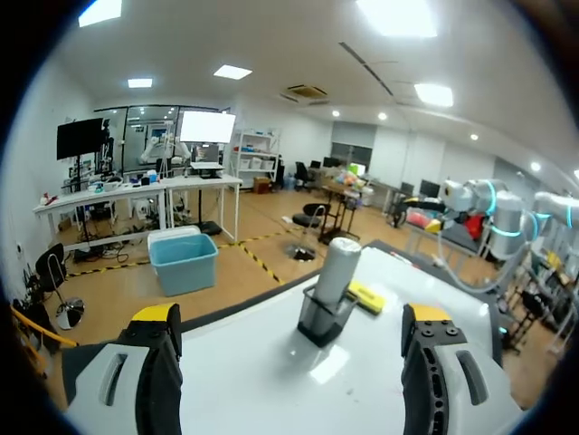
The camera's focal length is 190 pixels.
Report the depth value at the spot at pixel column 275, row 304. Measure in meters. Answer: 0.39m
Report the depth value at the spot at pixel column 403, row 117. Measure in meters. Answer: 3.31m
Report the depth value at the probe seen at column 336, row 266. Measure in meters. Answer: 0.26m
Report the depth value at the spot at pixel column 169, row 295. Measure in meters. Answer: 1.18m
Report the depth value at the spot at pixel column 362, row 123. Measure in meters. Answer: 4.70m
Report the depth value at the spot at pixel column 290, row 103. Measure in meters. Answer: 4.54m
Depth reading at the spot at pixel column 363, row 118 in meters? Answer: 4.32m
Distance of the spot at pixel column 245, row 260 from camera < 0.8m? Write 1 for yes and 0 for no. Answer: 0
